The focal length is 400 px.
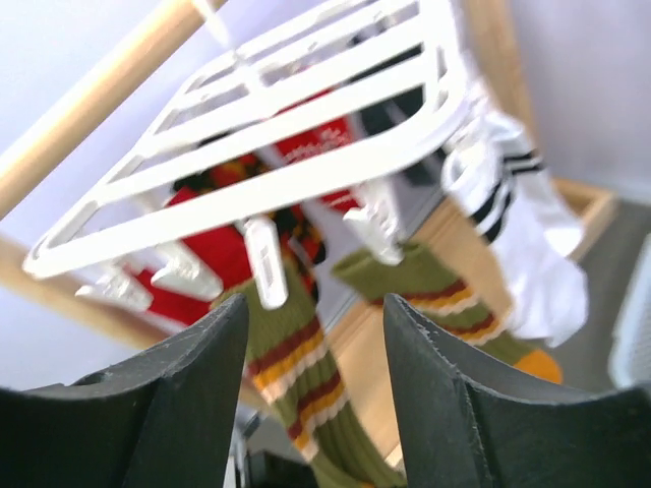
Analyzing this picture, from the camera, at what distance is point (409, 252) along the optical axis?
0.793 ft

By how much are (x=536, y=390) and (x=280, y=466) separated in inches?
10.13

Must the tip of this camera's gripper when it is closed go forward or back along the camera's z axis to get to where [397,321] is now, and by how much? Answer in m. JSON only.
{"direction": "back", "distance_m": 0.027}

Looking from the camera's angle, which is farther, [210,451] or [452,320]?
[452,320]

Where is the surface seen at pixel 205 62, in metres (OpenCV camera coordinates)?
(-0.163, -0.253, 0.541)

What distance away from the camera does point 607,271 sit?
1.861 feet

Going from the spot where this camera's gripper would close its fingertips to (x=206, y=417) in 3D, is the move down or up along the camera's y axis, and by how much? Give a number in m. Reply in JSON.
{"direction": "down", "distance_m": 0.020}

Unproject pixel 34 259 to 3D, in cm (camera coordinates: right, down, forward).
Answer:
(-21.5, 0.9, 29.1)

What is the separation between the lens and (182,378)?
78 mm

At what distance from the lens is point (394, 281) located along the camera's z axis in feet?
0.846

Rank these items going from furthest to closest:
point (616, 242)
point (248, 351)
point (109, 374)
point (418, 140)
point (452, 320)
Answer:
point (616, 242) → point (452, 320) → point (248, 351) → point (418, 140) → point (109, 374)

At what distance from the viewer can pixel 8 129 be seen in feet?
1.486

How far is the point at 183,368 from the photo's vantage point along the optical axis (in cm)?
8.0

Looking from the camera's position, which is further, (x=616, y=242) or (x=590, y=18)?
(x=616, y=242)

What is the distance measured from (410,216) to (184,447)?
31.39 inches

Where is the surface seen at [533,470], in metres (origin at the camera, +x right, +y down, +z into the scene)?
(0.027, 0.029, 0.052)

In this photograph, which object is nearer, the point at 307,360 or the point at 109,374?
the point at 109,374

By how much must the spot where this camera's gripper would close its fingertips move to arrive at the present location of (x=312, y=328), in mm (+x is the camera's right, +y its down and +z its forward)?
(-5, 33, 112)

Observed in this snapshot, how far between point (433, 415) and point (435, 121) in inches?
5.77

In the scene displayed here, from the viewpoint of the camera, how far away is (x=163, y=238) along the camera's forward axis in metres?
0.240

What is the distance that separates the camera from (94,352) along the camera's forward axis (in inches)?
23.13

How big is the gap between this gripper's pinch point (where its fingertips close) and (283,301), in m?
0.095

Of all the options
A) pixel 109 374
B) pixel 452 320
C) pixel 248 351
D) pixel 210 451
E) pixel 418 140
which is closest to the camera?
pixel 109 374

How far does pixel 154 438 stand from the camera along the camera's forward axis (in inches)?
2.54

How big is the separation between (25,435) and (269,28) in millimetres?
632

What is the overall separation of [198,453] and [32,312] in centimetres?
56.5

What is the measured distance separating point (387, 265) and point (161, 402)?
192 mm
